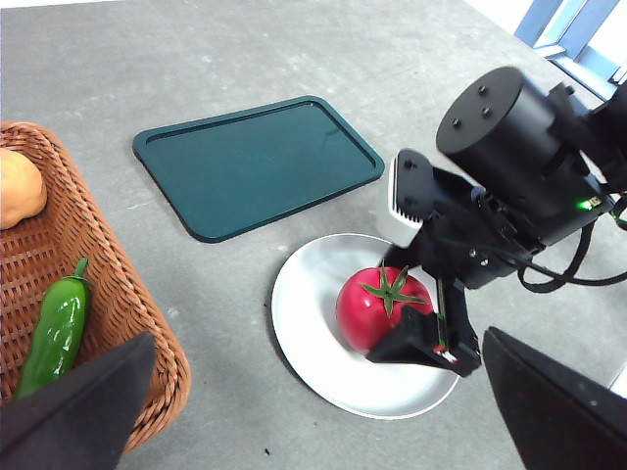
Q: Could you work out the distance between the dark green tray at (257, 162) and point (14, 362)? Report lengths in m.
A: Looks like 0.310 meters.
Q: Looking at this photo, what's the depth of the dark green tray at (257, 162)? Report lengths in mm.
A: Somewhere near 528 millimeters.
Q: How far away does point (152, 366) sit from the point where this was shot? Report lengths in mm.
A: Estimated at 122 millimeters.
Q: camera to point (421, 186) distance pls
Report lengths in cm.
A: That's 30.7 centimeters.
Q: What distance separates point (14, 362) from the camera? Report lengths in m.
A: Its depth is about 0.322 meters.
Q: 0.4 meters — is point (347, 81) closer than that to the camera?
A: no
